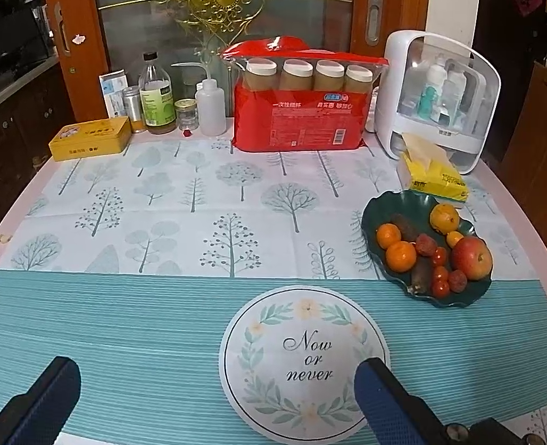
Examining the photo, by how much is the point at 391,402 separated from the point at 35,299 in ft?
1.539

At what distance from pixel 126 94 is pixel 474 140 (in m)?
0.797

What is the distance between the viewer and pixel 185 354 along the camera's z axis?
0.340 m

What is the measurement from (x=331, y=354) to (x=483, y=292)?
0.264 m

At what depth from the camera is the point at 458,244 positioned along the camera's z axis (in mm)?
447

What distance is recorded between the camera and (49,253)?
42.9cm

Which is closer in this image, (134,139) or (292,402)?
(292,402)

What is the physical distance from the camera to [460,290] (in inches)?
16.53

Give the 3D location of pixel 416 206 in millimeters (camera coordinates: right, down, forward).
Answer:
(263, -35, 560)

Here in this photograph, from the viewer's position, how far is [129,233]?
0.475m

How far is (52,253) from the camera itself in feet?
1.410

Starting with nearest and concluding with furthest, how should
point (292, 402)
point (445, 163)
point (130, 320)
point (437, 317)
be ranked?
point (292, 402) → point (130, 320) → point (437, 317) → point (445, 163)

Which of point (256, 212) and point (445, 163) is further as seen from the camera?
point (445, 163)

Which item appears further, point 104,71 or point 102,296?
point 104,71

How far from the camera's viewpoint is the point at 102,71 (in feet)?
2.243

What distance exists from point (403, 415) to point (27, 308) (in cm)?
47.4

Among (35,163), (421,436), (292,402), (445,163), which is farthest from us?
(35,163)

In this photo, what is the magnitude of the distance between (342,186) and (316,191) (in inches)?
2.25

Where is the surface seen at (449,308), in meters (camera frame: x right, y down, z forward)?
(0.264, 0.113, 0.420)

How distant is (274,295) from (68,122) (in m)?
2.107

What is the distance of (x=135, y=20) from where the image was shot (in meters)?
0.633

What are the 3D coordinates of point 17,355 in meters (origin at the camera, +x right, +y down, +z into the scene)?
(-0.324, 0.164, 0.297)

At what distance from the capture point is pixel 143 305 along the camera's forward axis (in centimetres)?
38.2
